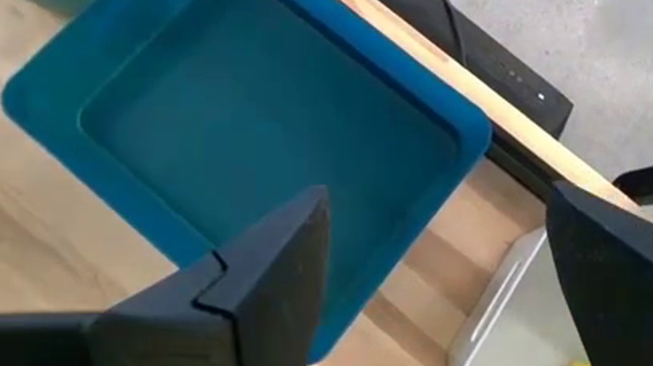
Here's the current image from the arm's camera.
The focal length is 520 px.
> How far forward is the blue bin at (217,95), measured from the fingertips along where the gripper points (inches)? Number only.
10.8
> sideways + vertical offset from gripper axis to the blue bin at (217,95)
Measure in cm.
left by 14.3, down by 6.7
